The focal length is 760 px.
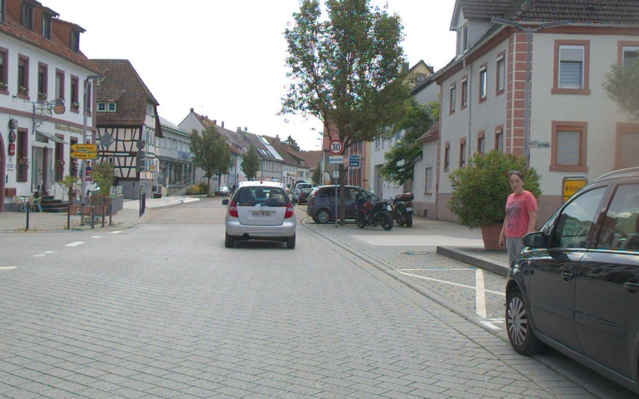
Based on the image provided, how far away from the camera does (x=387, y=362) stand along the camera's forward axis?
6614 mm

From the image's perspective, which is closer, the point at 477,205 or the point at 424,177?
the point at 477,205

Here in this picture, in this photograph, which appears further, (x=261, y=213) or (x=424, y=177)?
(x=424, y=177)

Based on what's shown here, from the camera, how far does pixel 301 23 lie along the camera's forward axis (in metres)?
30.5

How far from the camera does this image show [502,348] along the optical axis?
705 cm

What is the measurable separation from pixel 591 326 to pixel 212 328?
4.11 m

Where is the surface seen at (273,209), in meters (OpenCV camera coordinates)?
(-1.09, 0.22, 18.16)

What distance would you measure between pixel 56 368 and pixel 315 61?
2471cm

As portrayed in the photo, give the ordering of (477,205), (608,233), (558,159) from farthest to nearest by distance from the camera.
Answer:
1. (558,159)
2. (477,205)
3. (608,233)

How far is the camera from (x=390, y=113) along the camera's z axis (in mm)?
30311

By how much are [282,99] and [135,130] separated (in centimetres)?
4118

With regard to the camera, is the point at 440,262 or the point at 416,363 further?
the point at 440,262

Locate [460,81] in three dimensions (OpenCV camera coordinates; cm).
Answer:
(659, -526, 3557)

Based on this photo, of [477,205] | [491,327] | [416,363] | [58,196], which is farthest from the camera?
[58,196]

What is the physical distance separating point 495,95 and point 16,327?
80.2 feet

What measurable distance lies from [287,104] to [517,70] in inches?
352

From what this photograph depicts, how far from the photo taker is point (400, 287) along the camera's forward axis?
11384 millimetres

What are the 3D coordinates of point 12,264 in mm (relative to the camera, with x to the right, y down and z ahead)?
(-5429, 1105, 13389)

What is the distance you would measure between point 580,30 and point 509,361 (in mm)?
23202

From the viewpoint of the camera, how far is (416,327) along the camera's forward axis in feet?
27.1

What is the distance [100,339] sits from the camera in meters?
7.30

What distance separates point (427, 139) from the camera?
140 ft

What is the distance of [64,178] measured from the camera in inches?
1646
